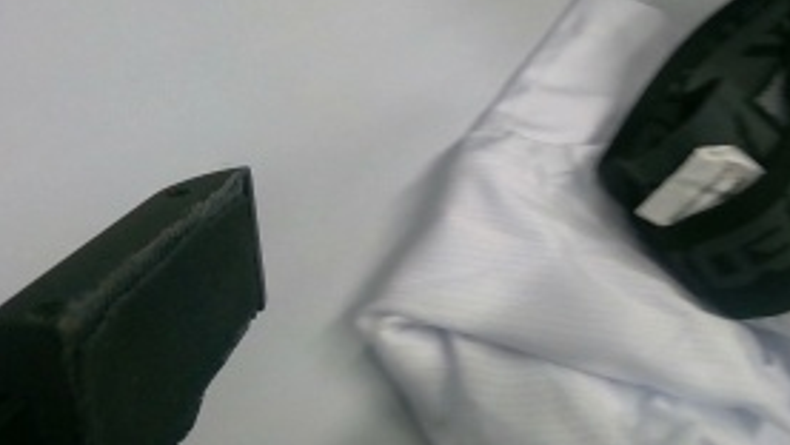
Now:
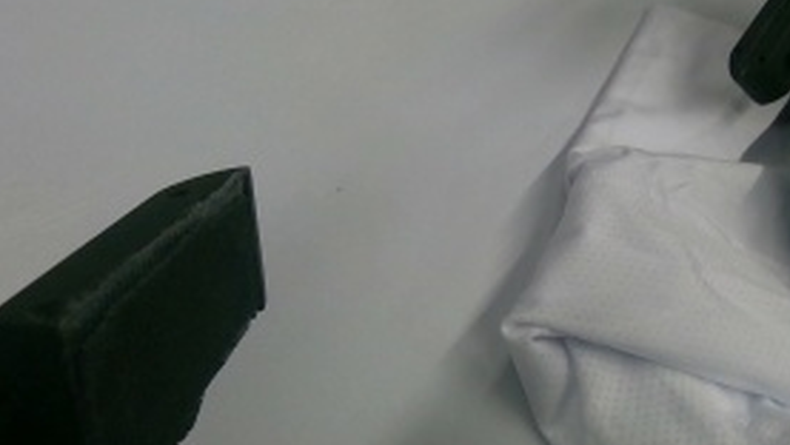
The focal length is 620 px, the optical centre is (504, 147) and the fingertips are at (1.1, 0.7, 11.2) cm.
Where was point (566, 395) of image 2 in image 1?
[444, 391]
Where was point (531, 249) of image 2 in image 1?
[410, 233]
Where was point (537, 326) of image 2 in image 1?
[395, 315]
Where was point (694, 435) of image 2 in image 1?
[577, 435]
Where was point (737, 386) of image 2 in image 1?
[626, 384]
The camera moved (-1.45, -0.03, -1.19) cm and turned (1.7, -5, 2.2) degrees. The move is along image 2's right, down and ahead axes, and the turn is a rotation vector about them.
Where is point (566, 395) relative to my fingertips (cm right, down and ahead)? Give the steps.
In image 1: (444, 391)
Lens distortion: small
With the camera's turn undone = (444, 391) rotated by (-1.7, 5, -2.2) degrees = (508, 413)
Shift in x = 508 - 566 = -58 px
Pixels from centre = 508 - 504 = 4 px
Depth = (focal length × move right - pixels from centre × move ahead) / shift = (620 × (-1.45) - 4 × (-1.19)) / (-58) = (-899 - (-4.76)) / (-58) = -894.24 / (-58) = 15.4 cm
Right of the camera = (x - centre x) × depth / focal length = (566 - 504) × 15.4 / 620 = 1.5 cm
Down from the camera = (y - centre y) × depth / focal length = (395 - 147) × 15.4 / 620 = 6.2 cm
Offset = (right, down, depth) - fingertips = (1.5, 6.2, 15.4) - (1.1, 0.7, 11.2) = (0.4, 5.5, 4.2) cm
Between the fingers? no
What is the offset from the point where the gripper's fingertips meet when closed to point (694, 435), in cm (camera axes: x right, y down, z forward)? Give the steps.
In image 1: (577, 435)
Lens distortion: small
With the camera's turn undone = (577, 435) rotated by (-1.7, 5, -2.2) degrees = (646, 458)
Shift in x = 646 - 694 = -48 px
Pixels from centre = 646 - 504 = 142 px
Depth = (focal length × move right - pixels from centre × move ahead) / shift = (620 × (-1.45) - 142 × (-1.19)) / (-48) = (-899 - (-168.98)) / (-48) = -730.02 / (-48) = 15.2 cm
Right of the camera = (x - centre x) × depth / focal length = (694 - 504) × 15.2 / 620 = 4.7 cm
Down from the camera = (y - centre y) × depth / focal length = (435 - 147) × 15.2 / 620 = 7.1 cm
Offset = (right, down, depth) - fingertips = (4.7, 7.1, 15.2) - (1.1, 0.7, 11.2) = (3.6, 6.4, 4.0) cm
Between the fingers? no
